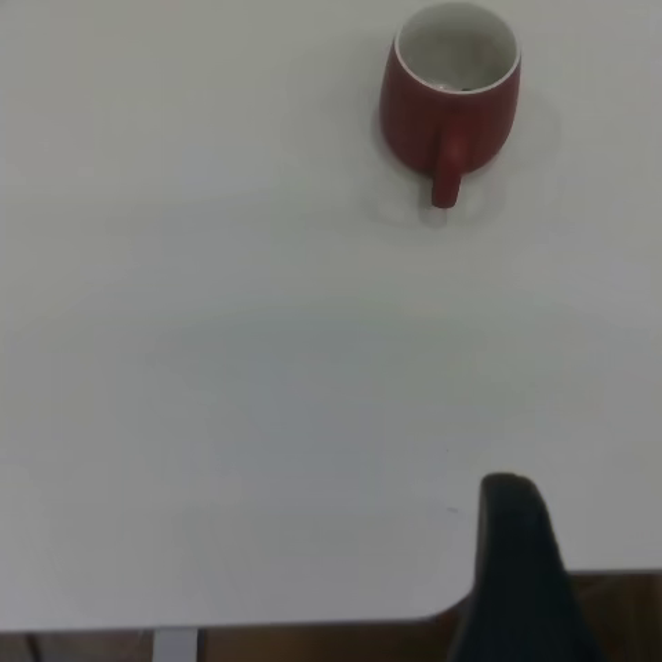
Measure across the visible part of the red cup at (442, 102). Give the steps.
Physical span ≈ 8.9 cm
Edge pixels: (380, 90), (513, 117)
Span in the image = √((513 − 380)² + (117 − 90)²) = 136 px
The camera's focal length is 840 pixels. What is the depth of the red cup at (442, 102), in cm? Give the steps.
Depth = focal length × physical span ÷ span in the image = 840 × 8.9 ÷ 136 = 55.0 cm
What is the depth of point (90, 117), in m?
0.603
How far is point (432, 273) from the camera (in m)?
0.563
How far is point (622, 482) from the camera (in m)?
0.513
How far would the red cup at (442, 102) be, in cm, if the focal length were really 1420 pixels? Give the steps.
Depth = focal length × physical span ÷ span in the image = 1420 × 8.9 ÷ 136 = 92.9 cm
